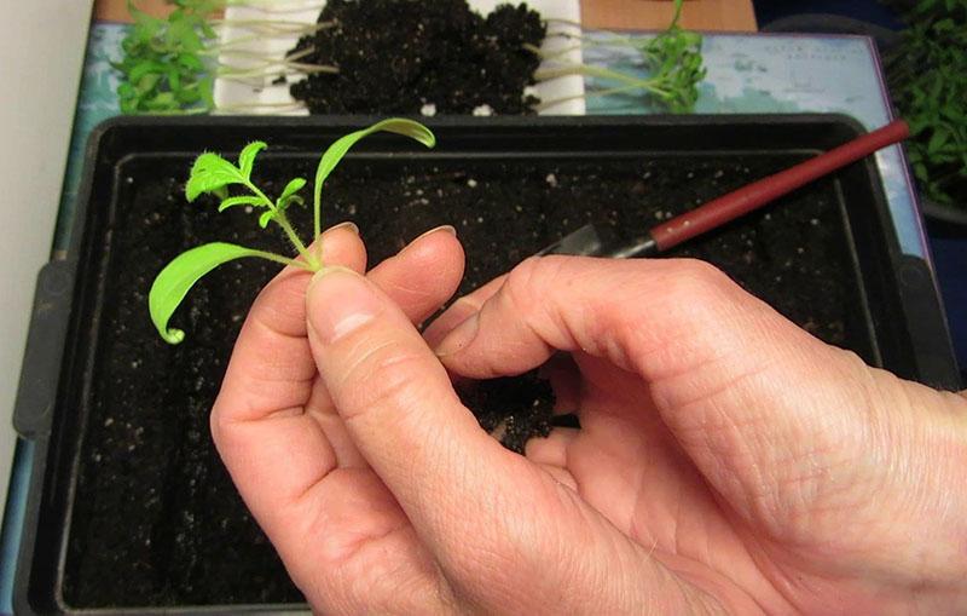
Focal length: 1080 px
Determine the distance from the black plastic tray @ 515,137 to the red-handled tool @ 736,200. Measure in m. 0.088
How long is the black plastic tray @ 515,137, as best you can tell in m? 0.319
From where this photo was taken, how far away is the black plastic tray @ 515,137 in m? 0.415
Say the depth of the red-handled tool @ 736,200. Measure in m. 0.412
